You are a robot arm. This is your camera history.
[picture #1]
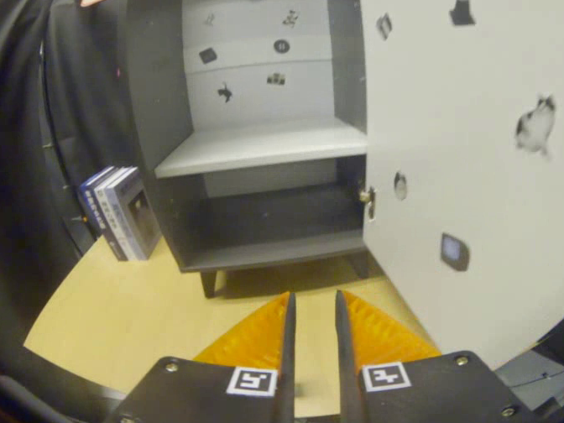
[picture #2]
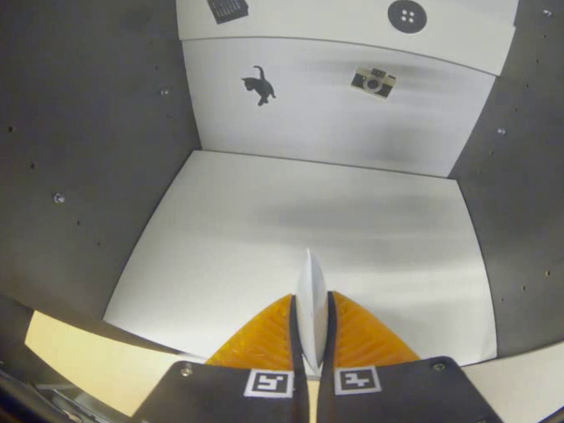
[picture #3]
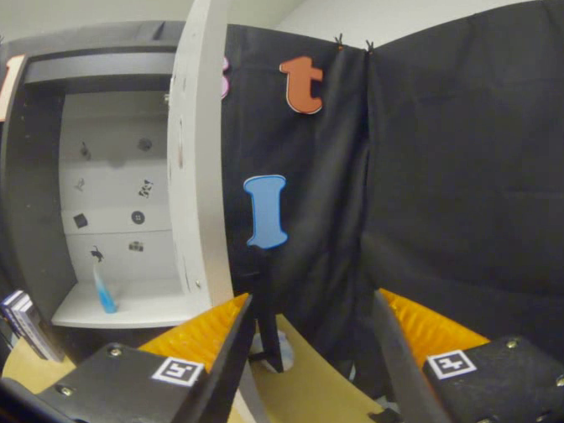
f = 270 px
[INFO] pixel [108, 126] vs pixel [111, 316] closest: Pixel [111, 316].
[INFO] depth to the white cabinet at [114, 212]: 66 cm.
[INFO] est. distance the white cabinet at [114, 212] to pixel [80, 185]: 14 cm.
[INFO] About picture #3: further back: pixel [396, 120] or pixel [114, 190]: Pixel [396, 120].
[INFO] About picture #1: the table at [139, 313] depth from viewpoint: 51 cm.
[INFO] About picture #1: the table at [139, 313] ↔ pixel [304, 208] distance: 47 cm.
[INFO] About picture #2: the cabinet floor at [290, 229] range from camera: 25 cm.
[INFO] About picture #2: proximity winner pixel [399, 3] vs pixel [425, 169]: Pixel [399, 3].
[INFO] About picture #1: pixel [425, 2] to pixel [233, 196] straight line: 62 cm.
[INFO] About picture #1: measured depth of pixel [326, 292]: 52 cm.
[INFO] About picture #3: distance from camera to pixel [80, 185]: 61 cm.
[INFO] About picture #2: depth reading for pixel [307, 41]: 22 cm.
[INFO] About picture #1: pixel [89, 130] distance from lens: 74 cm.
